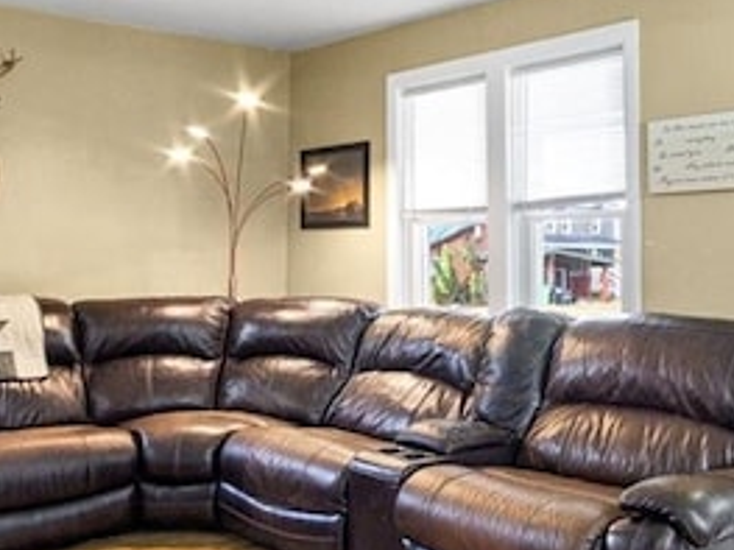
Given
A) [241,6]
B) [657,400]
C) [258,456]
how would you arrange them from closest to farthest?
[657,400], [258,456], [241,6]

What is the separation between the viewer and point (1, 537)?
428cm

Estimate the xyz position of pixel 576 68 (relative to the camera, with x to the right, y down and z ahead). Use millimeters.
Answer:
(943, -928, 4497)

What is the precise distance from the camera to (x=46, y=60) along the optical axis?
17.9 ft

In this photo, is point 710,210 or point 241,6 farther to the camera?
point 241,6

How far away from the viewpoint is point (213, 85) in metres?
6.01

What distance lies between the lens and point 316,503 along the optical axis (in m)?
3.98

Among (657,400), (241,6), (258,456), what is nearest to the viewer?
(657,400)

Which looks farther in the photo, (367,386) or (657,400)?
(367,386)

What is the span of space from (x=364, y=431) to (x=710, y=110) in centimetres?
201

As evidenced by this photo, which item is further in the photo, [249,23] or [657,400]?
[249,23]

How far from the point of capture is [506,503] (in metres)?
3.14

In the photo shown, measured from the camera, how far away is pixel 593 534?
112 inches

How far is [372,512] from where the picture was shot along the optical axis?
3.71 m

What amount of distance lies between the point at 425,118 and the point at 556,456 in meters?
2.29

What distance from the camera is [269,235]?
248 inches

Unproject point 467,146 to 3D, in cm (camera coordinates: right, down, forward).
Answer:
(51, -65, 509)

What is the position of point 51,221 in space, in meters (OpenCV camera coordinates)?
(-1.61, -0.27, 5.50)

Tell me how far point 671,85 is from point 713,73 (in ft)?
0.65

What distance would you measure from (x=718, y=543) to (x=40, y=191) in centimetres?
391

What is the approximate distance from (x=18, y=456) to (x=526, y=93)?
2.73 metres

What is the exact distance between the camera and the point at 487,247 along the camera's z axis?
4.93 m

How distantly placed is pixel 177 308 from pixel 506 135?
1.96 metres
